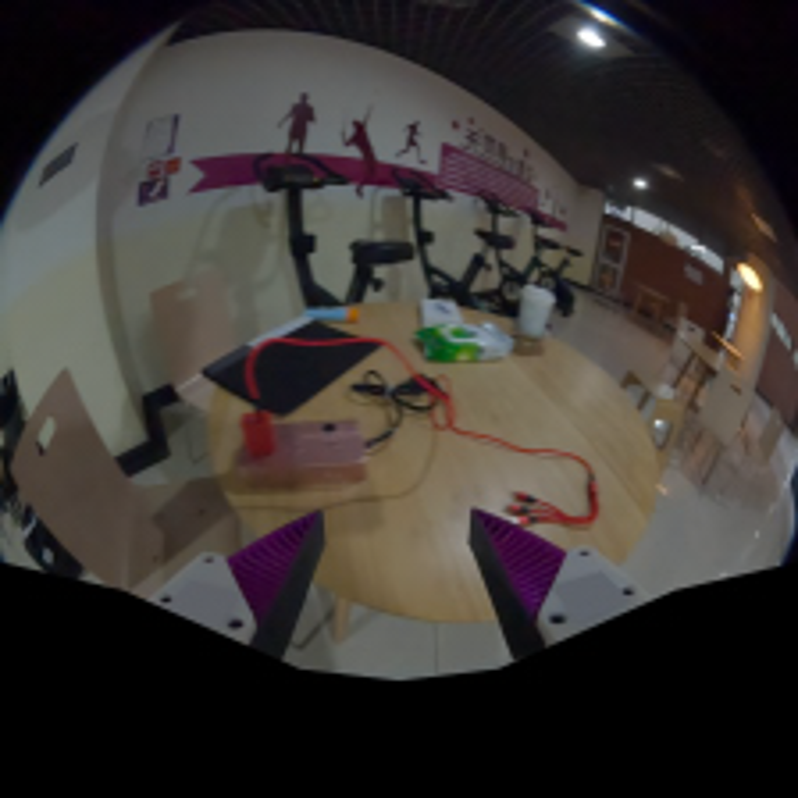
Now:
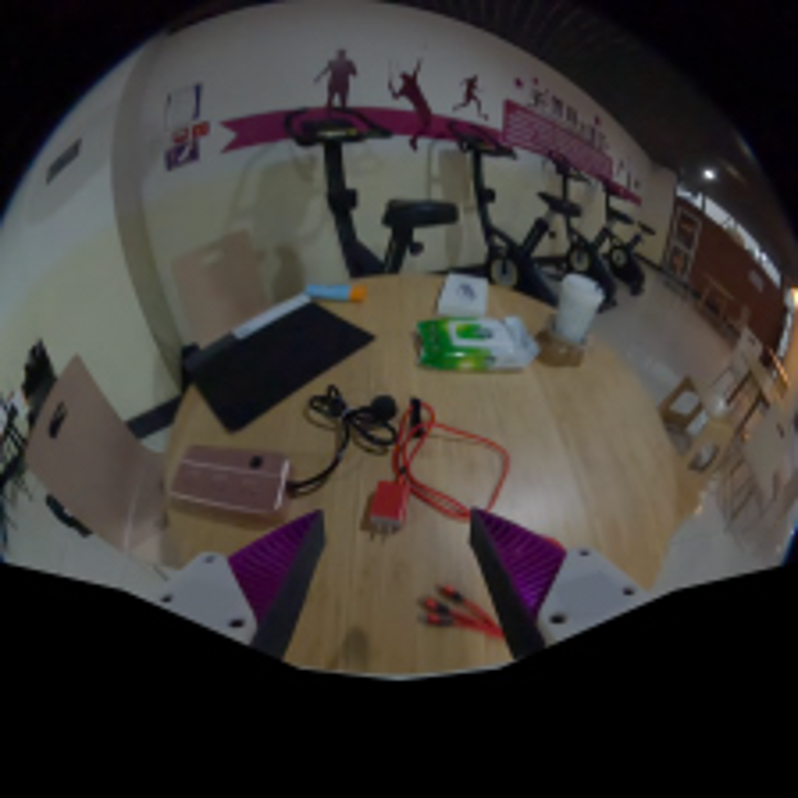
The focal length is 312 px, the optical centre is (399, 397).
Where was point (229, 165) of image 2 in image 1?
[195, 207]
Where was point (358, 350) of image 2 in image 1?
[372, 353]
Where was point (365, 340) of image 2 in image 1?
[375, 345]
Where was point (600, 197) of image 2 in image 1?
[527, 229]
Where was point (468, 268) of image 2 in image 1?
hidden
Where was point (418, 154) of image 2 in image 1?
[363, 202]
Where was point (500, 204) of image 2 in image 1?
[438, 245]
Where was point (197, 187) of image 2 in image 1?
[165, 225]
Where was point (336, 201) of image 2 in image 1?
[296, 245]
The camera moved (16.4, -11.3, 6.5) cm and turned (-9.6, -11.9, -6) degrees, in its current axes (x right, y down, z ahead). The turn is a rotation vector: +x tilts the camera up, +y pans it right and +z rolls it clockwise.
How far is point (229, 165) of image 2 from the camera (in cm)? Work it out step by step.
Match in image 1: (195, 207)
Lens distortion: too large to triangulate
Estimated depth ≈ 114.3 cm
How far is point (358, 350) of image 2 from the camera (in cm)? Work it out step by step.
Match in image 1: (372, 353)
Lens distortion: small
Corrected for the turn = (372, 353) rotated by (9.6, 11.9, 6) degrees = (445, 298)
Disparity in x = 445 − 358 = 87 px
Pixels from centre = 445 − 399 = 46 px
Depth = (focal length × move right − pixels from centre × move ahead) ÷ disparity = (312 × 16.4 − 46 × 6.5) ÷ 87 = (5116.8 − 299) ÷ 87 = 4817.8 ÷ 87 = 55.4 cm
